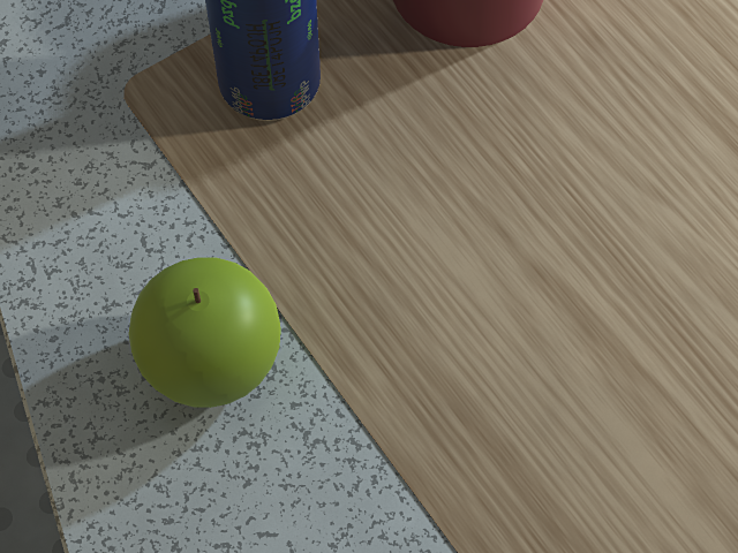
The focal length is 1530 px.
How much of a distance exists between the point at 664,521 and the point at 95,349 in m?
0.277

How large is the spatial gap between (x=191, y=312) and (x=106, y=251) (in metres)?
0.104

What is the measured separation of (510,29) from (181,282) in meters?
0.242

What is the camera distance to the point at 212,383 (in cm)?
67.1

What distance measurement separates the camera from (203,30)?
81.5 centimetres

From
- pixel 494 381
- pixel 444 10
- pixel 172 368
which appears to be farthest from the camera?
pixel 444 10

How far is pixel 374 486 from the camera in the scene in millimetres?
696

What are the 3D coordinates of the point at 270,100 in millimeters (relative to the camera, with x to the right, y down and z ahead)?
(-49, -88, 766)

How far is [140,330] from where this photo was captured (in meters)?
0.676

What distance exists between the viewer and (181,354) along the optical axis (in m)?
0.665

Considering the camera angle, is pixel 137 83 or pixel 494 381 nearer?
pixel 494 381

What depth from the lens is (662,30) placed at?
0.812 m

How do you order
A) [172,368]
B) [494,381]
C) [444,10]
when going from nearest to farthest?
[172,368] → [494,381] → [444,10]

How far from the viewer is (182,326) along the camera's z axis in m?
0.665

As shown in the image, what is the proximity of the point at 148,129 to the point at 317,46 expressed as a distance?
0.323ft

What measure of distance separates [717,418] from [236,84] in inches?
11.15

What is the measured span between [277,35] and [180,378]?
170 mm

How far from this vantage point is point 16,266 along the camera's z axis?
0.749 metres

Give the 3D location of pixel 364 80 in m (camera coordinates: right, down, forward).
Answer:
(-0.002, -0.103, 0.798)

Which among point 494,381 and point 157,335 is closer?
point 157,335

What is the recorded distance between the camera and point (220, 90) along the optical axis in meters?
0.786

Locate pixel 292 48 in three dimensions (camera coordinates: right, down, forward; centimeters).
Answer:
(-3.7, -10.9, 73.5)

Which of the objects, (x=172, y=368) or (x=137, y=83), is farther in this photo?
(x=137, y=83)
